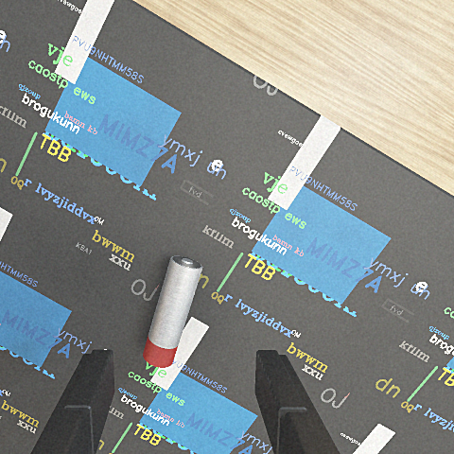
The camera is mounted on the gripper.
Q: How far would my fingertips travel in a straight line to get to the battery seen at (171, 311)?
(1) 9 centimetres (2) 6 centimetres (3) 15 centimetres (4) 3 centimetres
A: 2
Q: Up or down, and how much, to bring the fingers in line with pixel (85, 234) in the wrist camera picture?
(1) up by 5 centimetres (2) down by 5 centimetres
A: 1
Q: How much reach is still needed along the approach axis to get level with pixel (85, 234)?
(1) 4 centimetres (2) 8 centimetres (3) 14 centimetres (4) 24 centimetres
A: 2
